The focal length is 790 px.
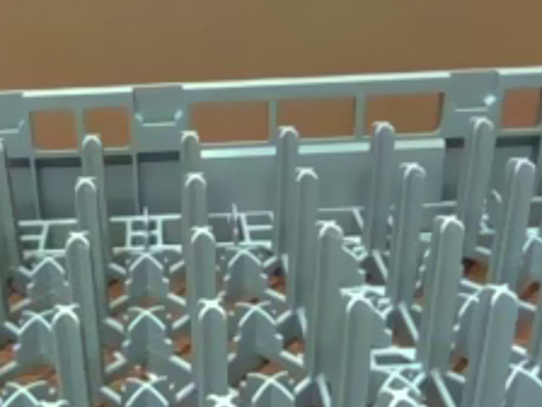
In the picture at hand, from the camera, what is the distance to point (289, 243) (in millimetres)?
463

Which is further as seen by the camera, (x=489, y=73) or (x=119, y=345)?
(x=489, y=73)

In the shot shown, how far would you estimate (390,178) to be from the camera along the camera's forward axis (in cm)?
46.2

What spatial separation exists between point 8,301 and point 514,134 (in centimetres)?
31.9

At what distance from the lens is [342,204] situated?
0.50m

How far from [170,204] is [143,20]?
0.16m

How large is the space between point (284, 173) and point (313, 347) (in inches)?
4.29

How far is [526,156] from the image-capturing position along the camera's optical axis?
513 mm

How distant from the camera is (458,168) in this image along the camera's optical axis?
505mm

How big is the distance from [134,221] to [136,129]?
5.8 cm

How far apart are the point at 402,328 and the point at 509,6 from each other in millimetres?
294

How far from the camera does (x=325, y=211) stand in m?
0.50

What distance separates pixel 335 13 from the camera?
1.921ft

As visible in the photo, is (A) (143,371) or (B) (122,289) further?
(B) (122,289)

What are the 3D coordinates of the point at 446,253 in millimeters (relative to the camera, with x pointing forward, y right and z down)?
(362, 75, 22)

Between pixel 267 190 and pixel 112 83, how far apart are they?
173 mm

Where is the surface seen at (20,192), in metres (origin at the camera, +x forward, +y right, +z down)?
(0.473, -0.156, -0.007)

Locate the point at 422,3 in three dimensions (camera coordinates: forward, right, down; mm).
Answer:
(591, 108, -146)

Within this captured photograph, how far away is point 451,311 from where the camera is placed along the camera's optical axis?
372 millimetres

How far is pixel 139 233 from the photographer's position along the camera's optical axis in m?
0.48
